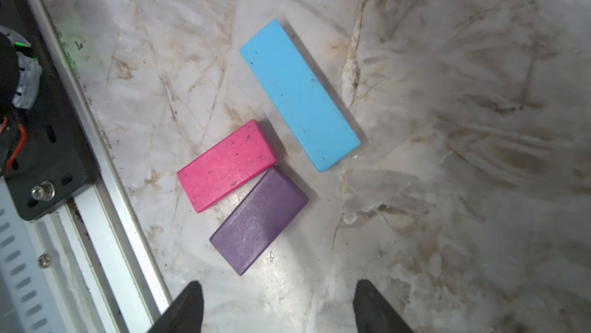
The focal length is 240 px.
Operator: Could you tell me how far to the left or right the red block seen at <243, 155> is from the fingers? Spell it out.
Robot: Left by two centimetres.
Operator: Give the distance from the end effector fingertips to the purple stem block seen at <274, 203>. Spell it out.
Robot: Five centimetres.
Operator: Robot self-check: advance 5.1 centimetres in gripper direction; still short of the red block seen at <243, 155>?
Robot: Yes.
